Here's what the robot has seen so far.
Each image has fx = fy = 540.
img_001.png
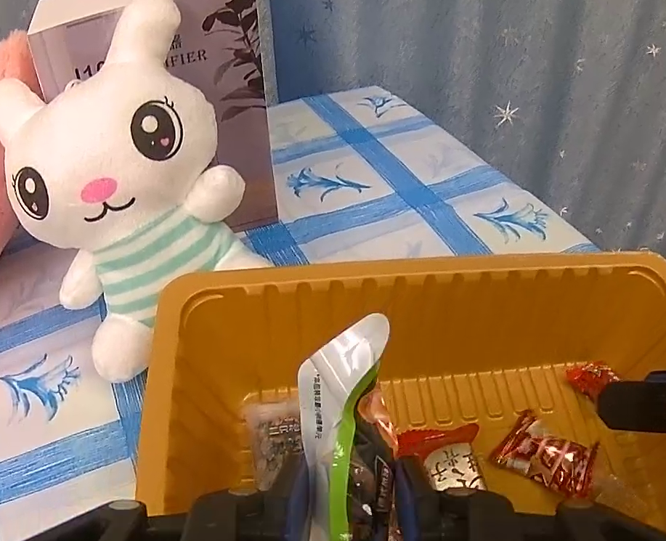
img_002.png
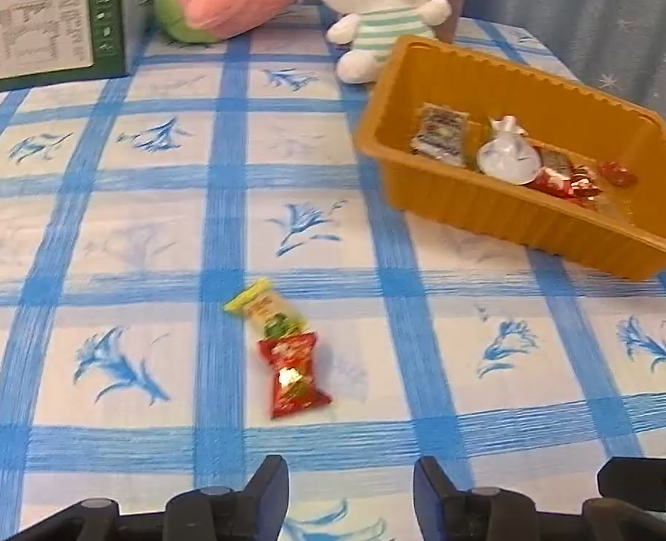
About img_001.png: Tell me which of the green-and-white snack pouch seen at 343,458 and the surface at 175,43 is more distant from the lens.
The surface at 175,43.
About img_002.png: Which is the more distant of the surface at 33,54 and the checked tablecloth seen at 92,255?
The surface at 33,54.
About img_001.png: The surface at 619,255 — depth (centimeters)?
26.7 cm.
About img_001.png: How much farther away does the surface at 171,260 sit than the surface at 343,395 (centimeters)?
14.0 cm.
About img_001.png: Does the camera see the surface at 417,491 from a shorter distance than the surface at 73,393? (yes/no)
Yes.
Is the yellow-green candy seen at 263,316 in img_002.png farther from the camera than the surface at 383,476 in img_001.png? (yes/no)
Yes.
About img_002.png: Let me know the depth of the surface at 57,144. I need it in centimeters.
42.2 cm.
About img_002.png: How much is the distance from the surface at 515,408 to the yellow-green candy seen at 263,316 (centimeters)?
15.6 cm.
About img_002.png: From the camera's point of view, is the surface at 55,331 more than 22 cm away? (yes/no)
Yes.
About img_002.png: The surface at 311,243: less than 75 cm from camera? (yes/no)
Yes.
